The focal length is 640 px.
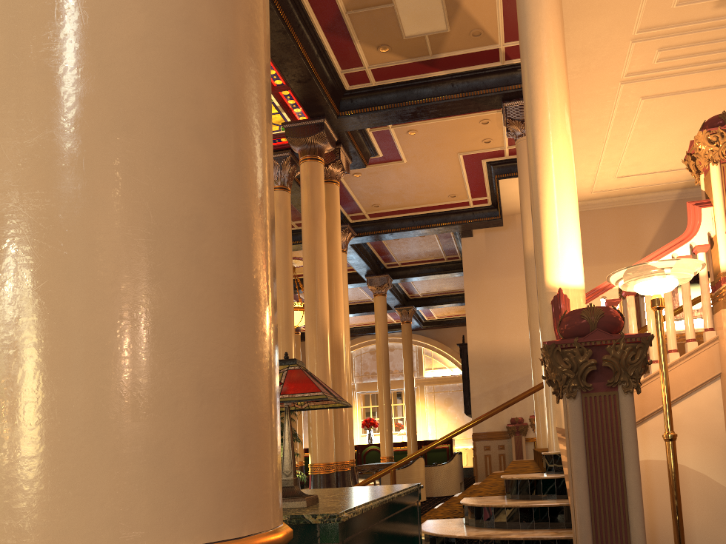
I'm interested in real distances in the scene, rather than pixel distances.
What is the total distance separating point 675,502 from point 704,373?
1192mm

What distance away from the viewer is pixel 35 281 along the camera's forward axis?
1.85 ft

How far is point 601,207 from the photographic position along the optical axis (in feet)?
47.3

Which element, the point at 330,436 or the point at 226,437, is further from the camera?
the point at 330,436

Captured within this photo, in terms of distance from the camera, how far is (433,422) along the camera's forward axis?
82.5 ft

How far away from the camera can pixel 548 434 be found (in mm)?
4493

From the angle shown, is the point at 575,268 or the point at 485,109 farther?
the point at 485,109

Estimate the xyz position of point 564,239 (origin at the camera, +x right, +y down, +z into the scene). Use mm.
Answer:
(1471, -239, 4723)

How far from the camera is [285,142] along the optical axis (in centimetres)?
1122

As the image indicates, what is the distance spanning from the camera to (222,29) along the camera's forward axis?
2.34ft

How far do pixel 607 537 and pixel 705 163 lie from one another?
10.5ft

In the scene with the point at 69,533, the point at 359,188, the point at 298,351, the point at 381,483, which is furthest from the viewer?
the point at 298,351

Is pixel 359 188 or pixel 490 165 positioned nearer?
pixel 490 165

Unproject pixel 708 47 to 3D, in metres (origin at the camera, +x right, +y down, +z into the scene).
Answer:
(4.76, -3.09, 9.26)

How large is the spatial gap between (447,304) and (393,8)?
14.4 meters

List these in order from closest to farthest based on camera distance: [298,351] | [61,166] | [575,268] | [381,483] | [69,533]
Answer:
[69,533], [61,166], [575,268], [381,483], [298,351]

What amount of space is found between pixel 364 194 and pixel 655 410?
9639 millimetres

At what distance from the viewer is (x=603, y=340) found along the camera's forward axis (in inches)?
106

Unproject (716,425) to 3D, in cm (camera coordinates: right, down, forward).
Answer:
(250, 106, 425)

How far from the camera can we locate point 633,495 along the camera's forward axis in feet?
8.44

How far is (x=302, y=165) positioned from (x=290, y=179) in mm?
1137

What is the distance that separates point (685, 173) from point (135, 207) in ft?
47.6

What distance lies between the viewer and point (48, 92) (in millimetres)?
608
